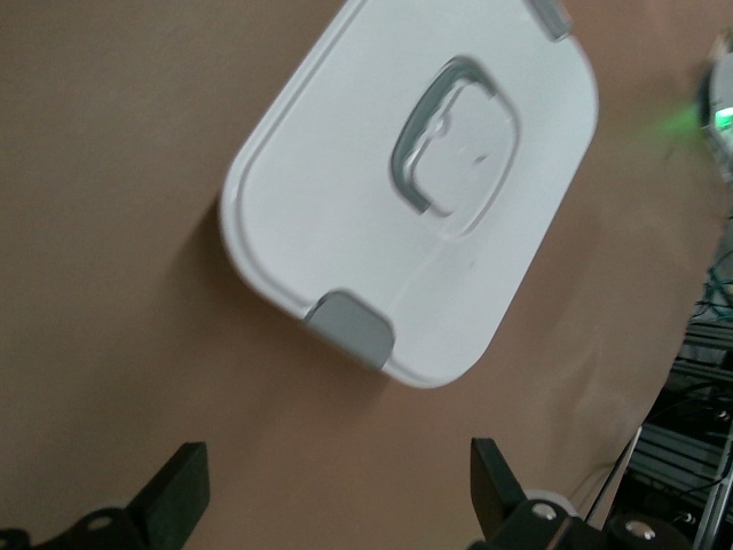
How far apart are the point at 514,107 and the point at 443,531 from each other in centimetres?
49.4

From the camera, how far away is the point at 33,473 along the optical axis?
338mm

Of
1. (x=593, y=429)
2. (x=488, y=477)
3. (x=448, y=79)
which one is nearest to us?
(x=488, y=477)

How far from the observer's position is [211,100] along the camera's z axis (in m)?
0.383

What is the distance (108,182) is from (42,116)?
2.39 inches

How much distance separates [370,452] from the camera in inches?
19.29

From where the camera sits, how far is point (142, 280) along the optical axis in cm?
36.6

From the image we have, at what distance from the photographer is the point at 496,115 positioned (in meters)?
0.342

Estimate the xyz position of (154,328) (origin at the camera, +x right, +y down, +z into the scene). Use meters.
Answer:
(-0.182, 0.041, 0.373)

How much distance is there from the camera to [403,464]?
51.4 centimetres

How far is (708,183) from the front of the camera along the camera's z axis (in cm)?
82.9

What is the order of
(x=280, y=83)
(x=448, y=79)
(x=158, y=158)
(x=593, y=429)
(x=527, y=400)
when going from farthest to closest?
(x=593, y=429) > (x=527, y=400) > (x=280, y=83) > (x=158, y=158) > (x=448, y=79)

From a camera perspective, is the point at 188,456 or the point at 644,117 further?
the point at 644,117

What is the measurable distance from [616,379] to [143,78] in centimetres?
76.1

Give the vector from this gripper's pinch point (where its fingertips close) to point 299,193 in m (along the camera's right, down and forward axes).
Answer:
(-0.032, -0.115, 0.104)

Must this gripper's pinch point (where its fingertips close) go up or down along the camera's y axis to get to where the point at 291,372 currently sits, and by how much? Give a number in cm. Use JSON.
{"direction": "down", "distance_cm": 2.9}

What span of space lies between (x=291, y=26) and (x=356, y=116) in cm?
19.6

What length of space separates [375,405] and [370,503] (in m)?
0.113

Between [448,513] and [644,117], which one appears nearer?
[448,513]

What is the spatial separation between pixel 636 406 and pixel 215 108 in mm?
785

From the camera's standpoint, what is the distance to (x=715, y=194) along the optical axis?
84.5cm

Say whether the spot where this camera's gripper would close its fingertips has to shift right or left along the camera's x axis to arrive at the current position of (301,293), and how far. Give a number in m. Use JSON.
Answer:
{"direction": "left", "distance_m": 0.032}

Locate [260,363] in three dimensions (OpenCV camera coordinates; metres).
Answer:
(-0.104, 0.079, 0.421)

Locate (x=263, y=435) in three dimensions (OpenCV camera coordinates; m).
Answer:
(-0.103, 0.150, 0.427)

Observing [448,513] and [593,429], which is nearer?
[448,513]

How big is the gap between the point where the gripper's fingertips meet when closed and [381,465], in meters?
0.365

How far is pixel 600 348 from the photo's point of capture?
0.691 m
